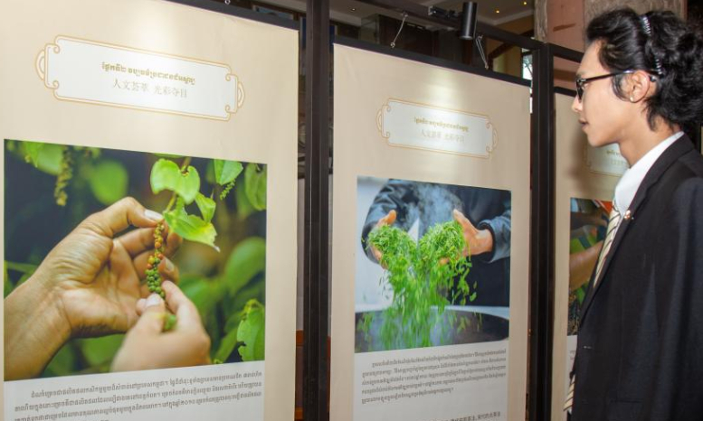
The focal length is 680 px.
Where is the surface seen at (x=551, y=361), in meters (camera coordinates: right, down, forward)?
(0.96, 0.73, 3.25)

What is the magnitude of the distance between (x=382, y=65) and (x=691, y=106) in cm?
119

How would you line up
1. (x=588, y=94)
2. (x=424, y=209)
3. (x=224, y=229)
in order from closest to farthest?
(x=588, y=94)
(x=224, y=229)
(x=424, y=209)

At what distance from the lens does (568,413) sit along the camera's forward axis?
1.89 m

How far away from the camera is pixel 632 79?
1.74m

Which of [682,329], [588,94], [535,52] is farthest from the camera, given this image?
[535,52]

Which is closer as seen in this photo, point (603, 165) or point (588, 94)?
point (588, 94)

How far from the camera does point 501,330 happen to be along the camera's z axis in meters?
2.99

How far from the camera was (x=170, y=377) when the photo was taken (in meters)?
2.03

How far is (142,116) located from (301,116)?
2.73 meters

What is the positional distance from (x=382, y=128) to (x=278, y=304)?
0.78 m

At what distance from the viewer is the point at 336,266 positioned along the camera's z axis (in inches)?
95.0

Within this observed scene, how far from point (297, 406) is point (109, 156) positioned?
66.0 inches

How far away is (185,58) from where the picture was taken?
6.87 feet

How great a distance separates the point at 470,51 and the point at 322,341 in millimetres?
8723

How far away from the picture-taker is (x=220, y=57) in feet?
7.13

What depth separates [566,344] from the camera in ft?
10.9

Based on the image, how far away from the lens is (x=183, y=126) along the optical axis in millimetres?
2075

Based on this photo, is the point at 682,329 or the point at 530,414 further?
the point at 530,414

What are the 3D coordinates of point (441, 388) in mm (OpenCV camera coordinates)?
(363, 725, 2740)

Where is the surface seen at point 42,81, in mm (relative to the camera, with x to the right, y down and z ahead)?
(-844, -351, 1841)

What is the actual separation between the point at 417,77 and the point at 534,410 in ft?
5.53

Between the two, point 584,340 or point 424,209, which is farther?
point 424,209
